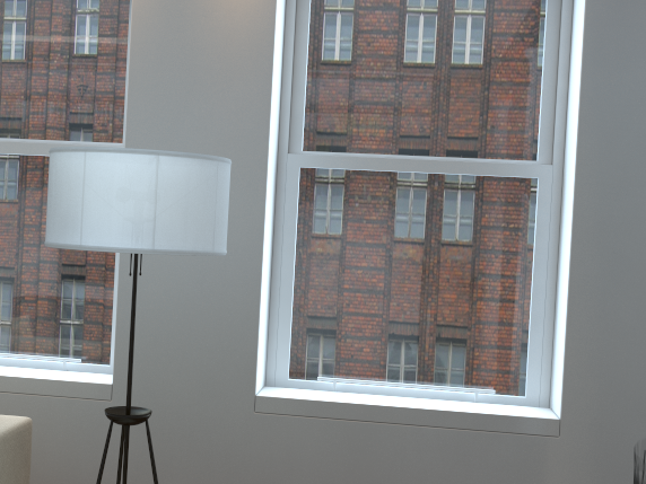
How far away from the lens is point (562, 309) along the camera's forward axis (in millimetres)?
4695

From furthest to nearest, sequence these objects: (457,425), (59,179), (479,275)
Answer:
1. (479,275)
2. (457,425)
3. (59,179)

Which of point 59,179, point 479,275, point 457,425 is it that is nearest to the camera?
point 59,179

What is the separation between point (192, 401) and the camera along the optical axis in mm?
4736

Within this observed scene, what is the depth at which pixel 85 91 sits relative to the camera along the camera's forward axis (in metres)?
5.14

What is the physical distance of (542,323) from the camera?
493 centimetres

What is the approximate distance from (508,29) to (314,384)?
1.99 meters

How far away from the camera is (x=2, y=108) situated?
17.0 feet

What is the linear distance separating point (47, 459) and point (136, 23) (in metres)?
2.15

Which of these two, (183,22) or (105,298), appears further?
(105,298)

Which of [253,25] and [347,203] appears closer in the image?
[253,25]

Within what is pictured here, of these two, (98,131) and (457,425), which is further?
(98,131)

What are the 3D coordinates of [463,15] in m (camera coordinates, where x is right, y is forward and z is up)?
(0.69, 4.98, 1.12)

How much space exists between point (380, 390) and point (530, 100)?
1.60 m

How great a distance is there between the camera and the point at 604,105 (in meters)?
4.57

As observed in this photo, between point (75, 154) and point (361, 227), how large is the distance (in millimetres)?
1829

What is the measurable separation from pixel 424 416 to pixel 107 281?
1.74m

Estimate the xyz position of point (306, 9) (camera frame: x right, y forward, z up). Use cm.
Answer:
(-8, 504, 117)

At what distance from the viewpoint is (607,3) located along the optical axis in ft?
15.0

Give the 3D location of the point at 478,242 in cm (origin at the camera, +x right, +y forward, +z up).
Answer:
(76, 495, 0)

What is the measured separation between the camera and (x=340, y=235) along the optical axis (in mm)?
5007

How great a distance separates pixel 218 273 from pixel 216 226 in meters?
1.04

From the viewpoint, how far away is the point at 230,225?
4.71 m
